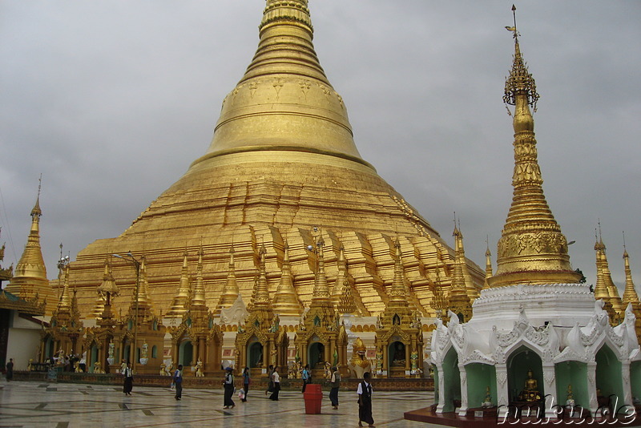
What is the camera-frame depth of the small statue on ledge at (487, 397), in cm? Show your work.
Opposite edges: (486, 386), (488, 407)
Real size across the line of sight ≈ 36.7 cm
Size in the image = √((488 - 486)² + (407 - 386)²) = 21 px
Focal length ≈ 710 px
Distance from the camera = focal length × real size / size in the image = 710 × 36.7 / 21 = 1240.8 cm
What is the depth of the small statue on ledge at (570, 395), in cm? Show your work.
Opposite edges: (570, 384), (570, 405)
Real size across the line of sight ≈ 35.6 cm
Size in the image = 405 - 384 = 21 px
Distance from the camera = focal length × real size / size in the image = 710 × 35.6 / 21 = 1203.6 cm
